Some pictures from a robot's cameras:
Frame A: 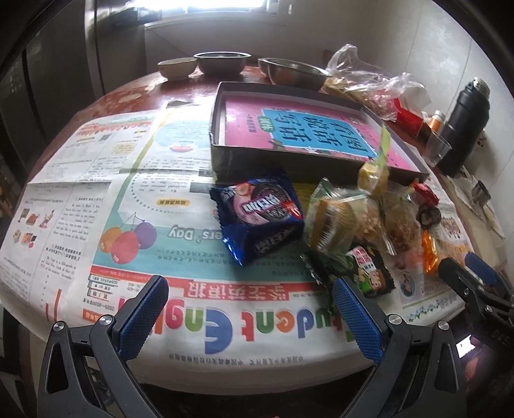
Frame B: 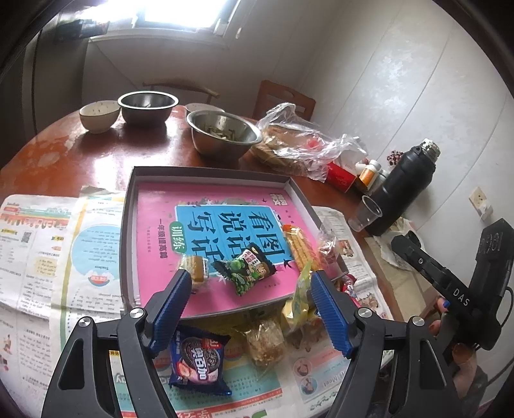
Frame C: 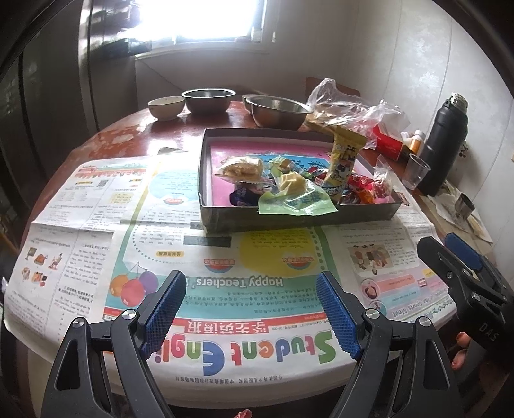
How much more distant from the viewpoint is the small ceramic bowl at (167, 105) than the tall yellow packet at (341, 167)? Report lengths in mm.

232 mm

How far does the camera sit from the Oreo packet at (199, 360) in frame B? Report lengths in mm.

150 mm

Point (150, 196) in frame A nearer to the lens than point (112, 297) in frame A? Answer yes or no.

no

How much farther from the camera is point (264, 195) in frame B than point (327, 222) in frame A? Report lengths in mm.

260 mm

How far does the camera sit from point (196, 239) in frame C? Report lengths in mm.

214 mm

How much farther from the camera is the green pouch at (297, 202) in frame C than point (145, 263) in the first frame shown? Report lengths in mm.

74 mm

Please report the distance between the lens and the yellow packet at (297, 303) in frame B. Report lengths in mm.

200 mm

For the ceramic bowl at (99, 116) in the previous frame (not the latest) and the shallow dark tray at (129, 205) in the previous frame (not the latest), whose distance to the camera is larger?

the ceramic bowl

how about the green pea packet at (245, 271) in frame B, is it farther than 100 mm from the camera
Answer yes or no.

yes

